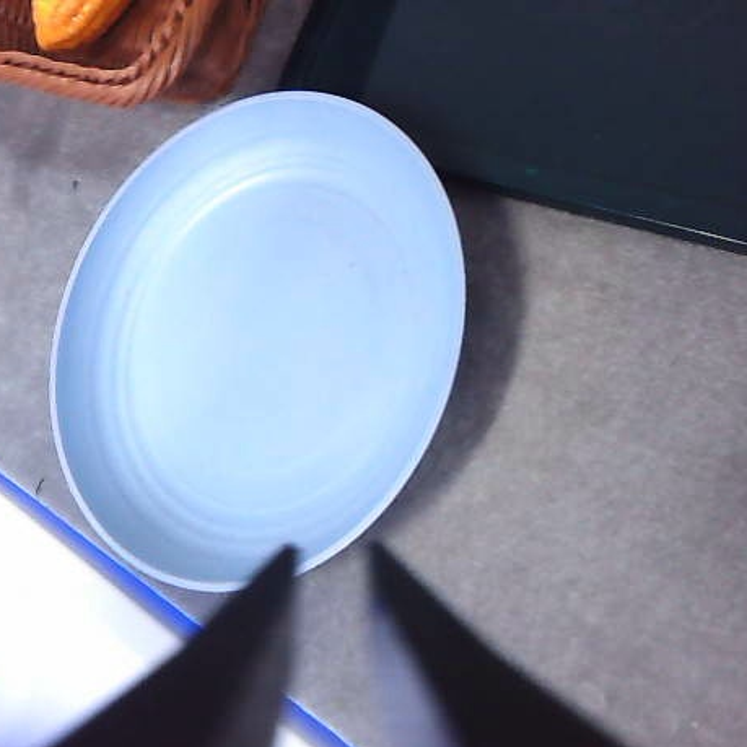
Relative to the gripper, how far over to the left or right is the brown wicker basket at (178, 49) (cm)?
left: 5.8 centimetres

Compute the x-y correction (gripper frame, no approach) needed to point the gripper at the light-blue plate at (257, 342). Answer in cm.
left: 3.1 centimetres, down: 2.1 centimetres

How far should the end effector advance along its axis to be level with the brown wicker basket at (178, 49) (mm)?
about 203 millimetres

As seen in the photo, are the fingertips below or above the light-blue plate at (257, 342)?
below

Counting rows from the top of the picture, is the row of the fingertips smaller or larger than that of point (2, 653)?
smaller

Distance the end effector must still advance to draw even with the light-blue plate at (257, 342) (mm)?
about 188 millimetres

